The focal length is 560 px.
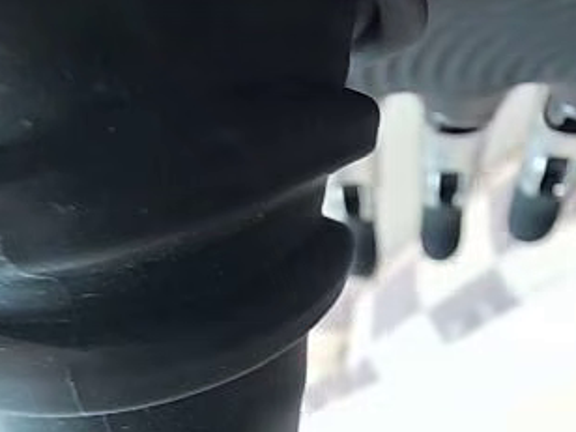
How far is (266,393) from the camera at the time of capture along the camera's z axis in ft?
0.231

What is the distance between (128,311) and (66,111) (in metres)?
0.021

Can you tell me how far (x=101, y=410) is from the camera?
60mm

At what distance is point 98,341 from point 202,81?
1.13 inches

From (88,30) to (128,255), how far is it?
0.020 m

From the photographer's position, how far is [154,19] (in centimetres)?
5.1

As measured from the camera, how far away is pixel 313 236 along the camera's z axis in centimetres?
7.1

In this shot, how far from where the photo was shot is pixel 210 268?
0.206 ft

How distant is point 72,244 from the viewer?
0.054 meters

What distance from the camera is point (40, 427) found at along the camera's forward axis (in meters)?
0.070

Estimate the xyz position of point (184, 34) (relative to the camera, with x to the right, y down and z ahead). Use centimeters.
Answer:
(-0.9, -1.5, 5.2)

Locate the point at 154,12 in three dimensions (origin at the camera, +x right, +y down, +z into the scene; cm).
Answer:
(-1.1, -1.6, 5.1)

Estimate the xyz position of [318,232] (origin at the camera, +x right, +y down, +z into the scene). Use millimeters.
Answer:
(4, 2, 73)

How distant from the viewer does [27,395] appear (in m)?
0.061

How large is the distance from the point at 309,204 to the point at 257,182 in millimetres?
14

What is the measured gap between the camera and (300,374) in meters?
0.076
